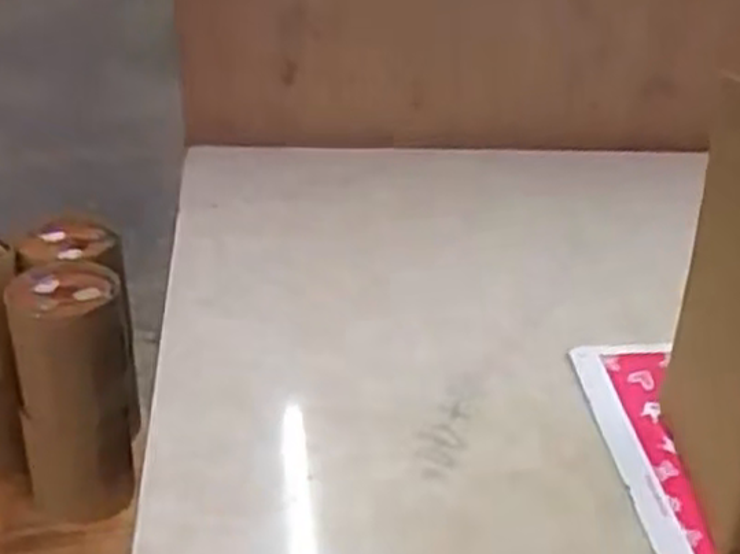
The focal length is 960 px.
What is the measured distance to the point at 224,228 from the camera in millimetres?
784

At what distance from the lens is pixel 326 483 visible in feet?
1.79

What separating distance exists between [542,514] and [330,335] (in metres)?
0.21

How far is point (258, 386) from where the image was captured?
2.015 feet

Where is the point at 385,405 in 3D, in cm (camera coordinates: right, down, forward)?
(1.0, 8.1, 60.8)

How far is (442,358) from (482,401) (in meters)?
0.05

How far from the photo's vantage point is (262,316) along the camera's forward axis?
0.68 m

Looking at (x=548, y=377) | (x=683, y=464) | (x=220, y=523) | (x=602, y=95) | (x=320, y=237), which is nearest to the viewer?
(x=220, y=523)

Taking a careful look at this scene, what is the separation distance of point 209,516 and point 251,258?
268 millimetres

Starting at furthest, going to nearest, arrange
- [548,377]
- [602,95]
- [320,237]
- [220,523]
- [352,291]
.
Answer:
1. [602,95]
2. [320,237]
3. [352,291]
4. [548,377]
5. [220,523]

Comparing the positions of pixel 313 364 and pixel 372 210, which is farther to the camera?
pixel 372 210

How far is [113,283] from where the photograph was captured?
2.671ft

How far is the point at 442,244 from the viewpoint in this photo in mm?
792

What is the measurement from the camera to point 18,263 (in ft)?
2.75

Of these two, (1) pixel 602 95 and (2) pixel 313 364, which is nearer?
(2) pixel 313 364

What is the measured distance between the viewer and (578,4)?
3.352ft

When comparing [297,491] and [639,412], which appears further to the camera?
[639,412]

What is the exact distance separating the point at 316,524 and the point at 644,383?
248 millimetres

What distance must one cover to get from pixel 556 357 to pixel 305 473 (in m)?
0.21

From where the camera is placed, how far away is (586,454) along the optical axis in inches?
22.40

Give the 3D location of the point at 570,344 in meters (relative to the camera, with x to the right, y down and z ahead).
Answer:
(0.144, 0.049, 0.680)

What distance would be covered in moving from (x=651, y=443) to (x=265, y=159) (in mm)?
480

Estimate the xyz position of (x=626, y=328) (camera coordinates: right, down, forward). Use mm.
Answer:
(186, 37, 684)
